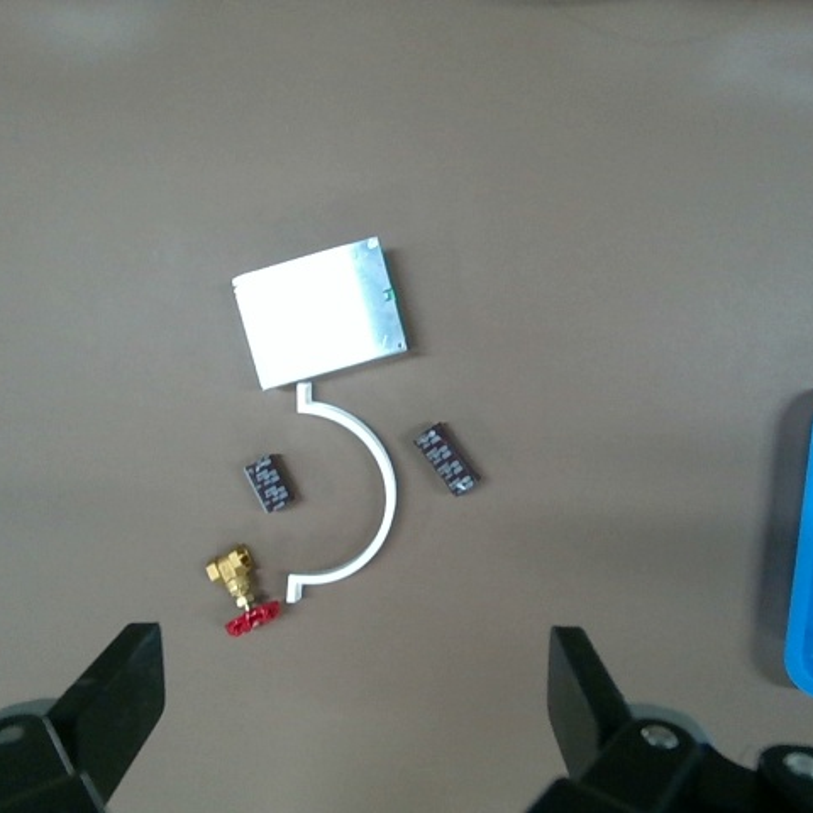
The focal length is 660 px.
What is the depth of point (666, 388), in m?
0.570
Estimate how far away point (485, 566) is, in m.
0.595
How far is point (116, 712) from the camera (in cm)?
12.6
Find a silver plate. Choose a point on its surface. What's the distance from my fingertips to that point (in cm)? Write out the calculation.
Where the fingertips would meet: pixel (355, 661), depth ≈ 16.4 cm
Silver plate: pixel (317, 312), depth ≈ 55.6 cm
Forward = object depth − fingertip depth = 55.6 − 16.4 = 39.2 cm
Right of the fingertips ≈ -5.7 cm
Down from the fingertips ≈ -14.8 cm
Straight-line distance = √(forward² + right² + down²) = √(39.2² + (-5.7)² + (-14.8)²) = 42.3 cm
